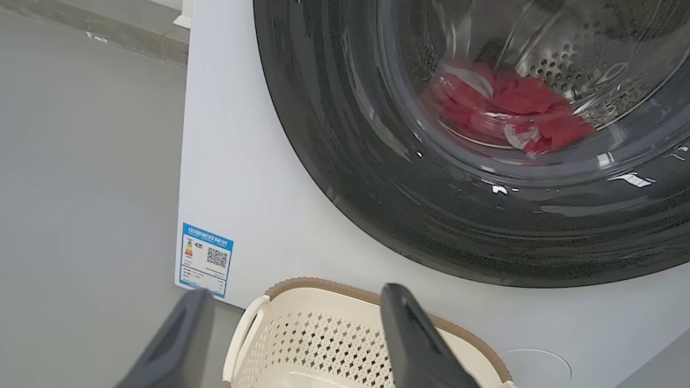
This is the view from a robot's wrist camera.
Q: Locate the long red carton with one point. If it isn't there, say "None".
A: None
Q: How much distance lies between the spot at [267, 215] and the washing machine door at [346, 162], point to point (mm)? Roughly is fine. Don't use digits. If it isn't there, say "None".
A: one hundred twenty-seven millimetres
